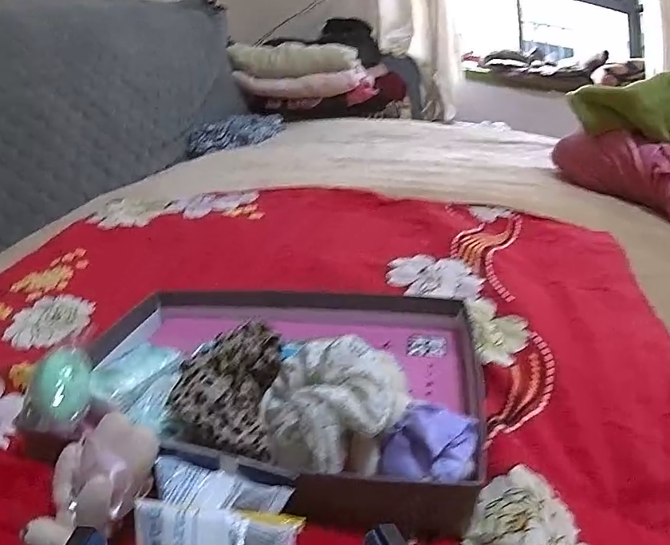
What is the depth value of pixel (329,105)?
Somewhere near 1.953m.

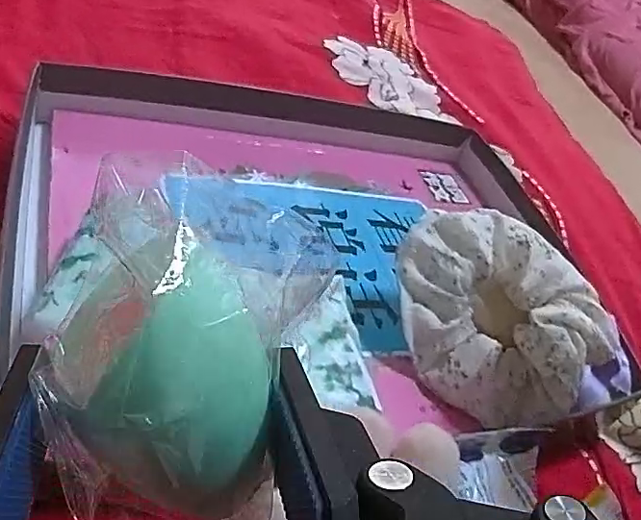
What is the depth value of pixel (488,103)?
Somewhere near 0.558m.

